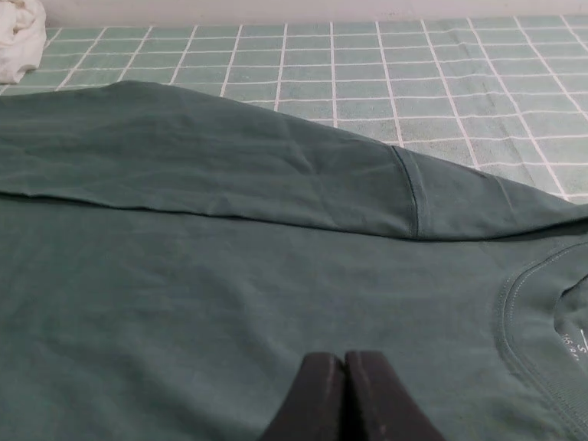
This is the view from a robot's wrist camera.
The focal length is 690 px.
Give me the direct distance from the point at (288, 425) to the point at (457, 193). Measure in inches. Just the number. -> 14.2
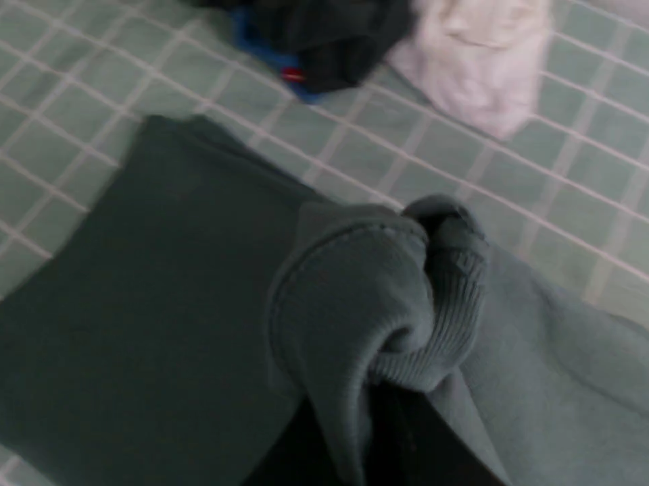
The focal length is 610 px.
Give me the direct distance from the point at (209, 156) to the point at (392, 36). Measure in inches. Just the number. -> 6.3
